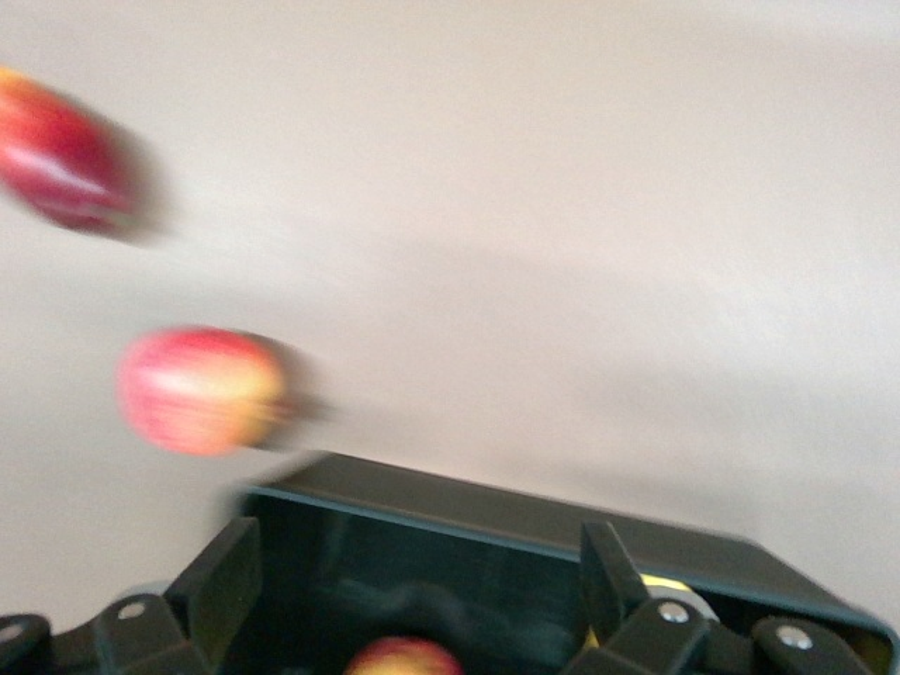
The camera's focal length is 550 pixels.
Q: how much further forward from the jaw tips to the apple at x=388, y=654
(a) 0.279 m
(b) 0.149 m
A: b
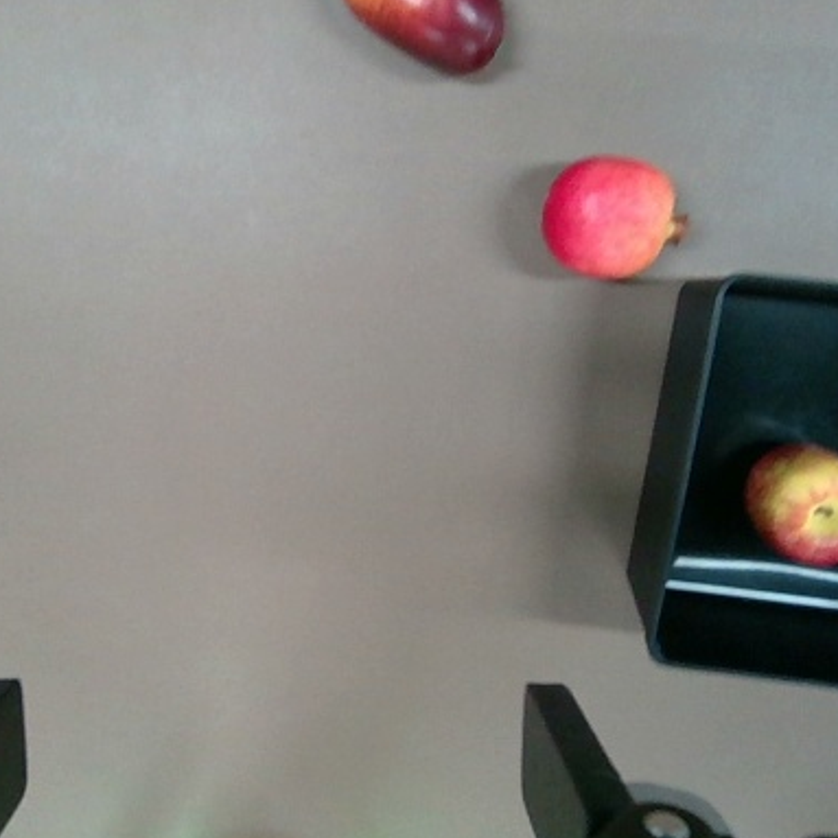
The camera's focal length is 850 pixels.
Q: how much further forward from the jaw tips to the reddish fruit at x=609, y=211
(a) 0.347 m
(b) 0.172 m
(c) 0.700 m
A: a
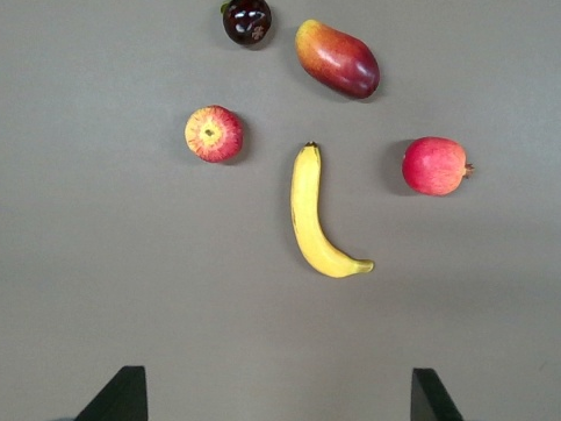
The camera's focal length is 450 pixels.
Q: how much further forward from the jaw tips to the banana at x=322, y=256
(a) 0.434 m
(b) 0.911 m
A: a
